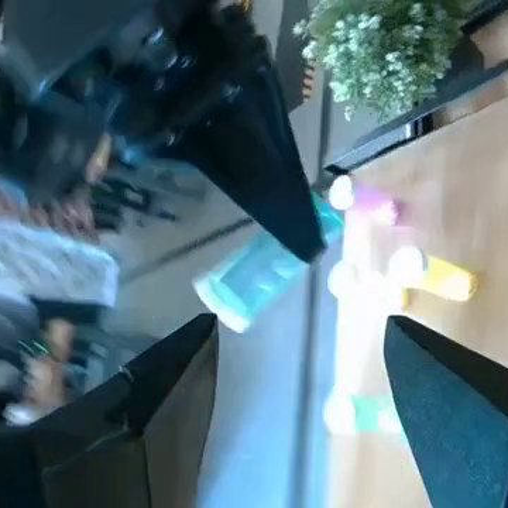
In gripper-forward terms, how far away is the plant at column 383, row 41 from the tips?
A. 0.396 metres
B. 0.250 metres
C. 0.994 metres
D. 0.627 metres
A. 0.396 metres
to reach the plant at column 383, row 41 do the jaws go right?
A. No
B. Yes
B. Yes
